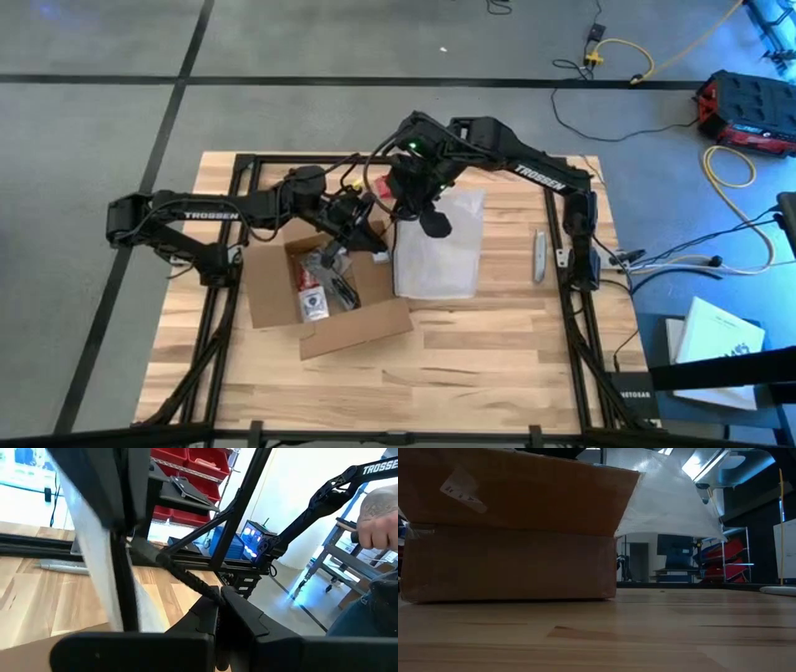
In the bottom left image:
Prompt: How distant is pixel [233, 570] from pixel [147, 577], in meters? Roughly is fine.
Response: Approximately 0.33m.

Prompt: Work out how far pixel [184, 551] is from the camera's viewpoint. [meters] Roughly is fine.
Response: Its depth is about 0.72m.

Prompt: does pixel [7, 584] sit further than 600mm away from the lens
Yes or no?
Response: no

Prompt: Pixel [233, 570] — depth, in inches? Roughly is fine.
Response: Approximately 30in.

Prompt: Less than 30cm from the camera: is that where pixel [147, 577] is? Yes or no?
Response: no

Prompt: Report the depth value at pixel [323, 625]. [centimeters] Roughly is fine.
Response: Somewhere near 218cm.

